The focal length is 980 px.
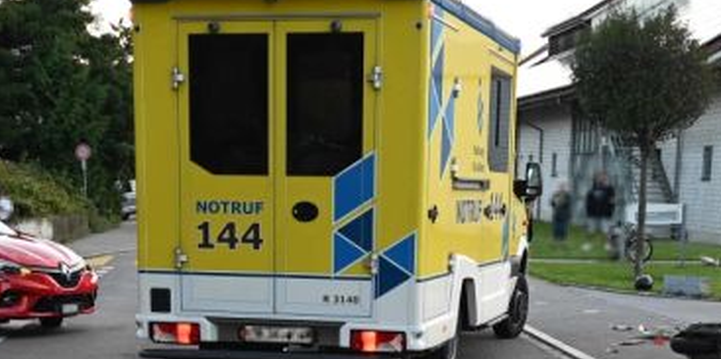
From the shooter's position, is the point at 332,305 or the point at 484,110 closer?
the point at 332,305

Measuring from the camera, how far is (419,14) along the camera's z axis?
706 centimetres

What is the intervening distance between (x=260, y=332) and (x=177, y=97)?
1.87m

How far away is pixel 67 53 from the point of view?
31.8 metres

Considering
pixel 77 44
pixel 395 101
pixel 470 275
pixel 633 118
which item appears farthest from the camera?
pixel 77 44

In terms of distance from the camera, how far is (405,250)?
716 centimetres

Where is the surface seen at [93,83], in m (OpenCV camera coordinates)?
(-8.99, -3.25, 32.58)

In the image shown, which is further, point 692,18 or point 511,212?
point 692,18

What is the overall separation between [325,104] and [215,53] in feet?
2.98

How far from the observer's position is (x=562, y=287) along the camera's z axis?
17279mm

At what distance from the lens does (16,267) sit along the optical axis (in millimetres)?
10402

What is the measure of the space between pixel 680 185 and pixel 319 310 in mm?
24032

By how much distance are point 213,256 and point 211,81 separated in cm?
131

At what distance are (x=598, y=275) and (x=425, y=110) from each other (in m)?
12.5

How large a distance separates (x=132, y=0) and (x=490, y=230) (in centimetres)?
411

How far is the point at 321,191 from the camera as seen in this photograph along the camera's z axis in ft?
23.6

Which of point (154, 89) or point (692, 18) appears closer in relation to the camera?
point (154, 89)

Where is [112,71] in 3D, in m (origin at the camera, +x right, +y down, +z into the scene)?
(-9.02, -3.95, 35.35)

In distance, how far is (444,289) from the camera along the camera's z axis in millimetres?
7764

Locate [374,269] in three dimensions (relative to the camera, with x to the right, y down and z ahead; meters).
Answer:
(0.10, 0.66, 7.16)

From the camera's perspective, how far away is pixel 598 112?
18110 millimetres

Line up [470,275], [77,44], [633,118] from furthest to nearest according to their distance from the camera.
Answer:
1. [77,44]
2. [633,118]
3. [470,275]

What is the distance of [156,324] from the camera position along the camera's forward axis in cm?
741
